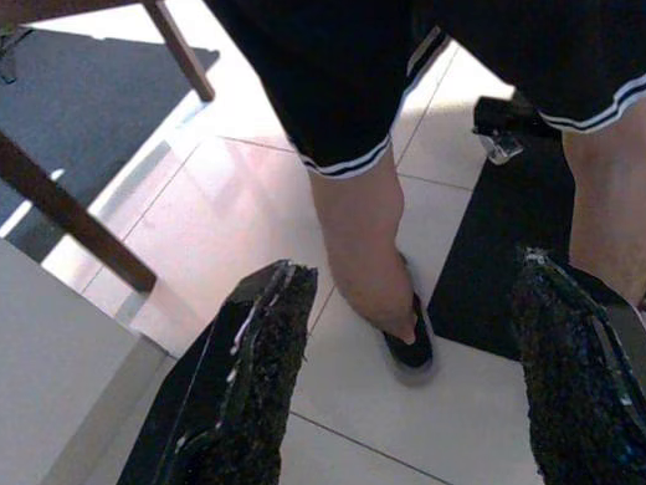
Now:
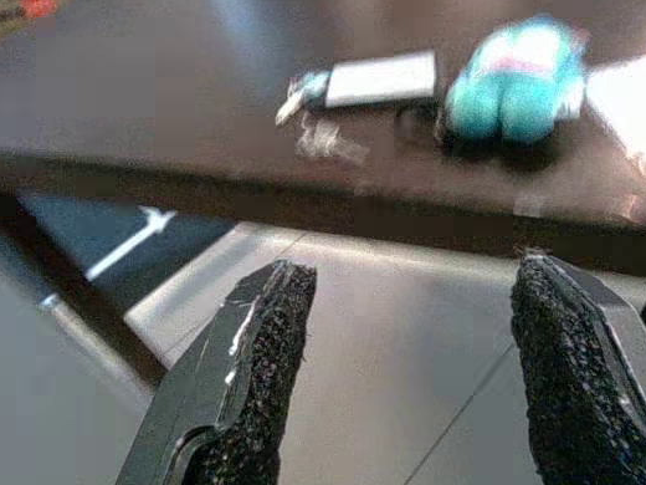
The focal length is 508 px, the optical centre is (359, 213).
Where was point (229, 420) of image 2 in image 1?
on the gripper
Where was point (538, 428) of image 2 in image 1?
on the gripper
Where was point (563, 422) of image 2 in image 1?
on the gripper
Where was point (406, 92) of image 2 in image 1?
out of view
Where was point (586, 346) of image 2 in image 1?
on the gripper
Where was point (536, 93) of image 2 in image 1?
out of view
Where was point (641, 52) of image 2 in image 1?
out of view
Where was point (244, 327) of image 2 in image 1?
on the gripper
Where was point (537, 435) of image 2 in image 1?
on the gripper
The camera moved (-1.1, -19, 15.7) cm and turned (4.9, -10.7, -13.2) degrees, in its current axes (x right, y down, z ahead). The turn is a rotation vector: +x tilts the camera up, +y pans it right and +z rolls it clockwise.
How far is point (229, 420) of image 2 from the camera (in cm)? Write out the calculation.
Same point in image 1: it moves with the camera, so can't triangulate
Estimated depth ~ 6.8 cm
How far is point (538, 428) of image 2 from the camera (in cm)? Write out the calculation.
Same point in image 1: it moves with the camera, so can't triangulate
Estimated depth ~ 8.7 cm
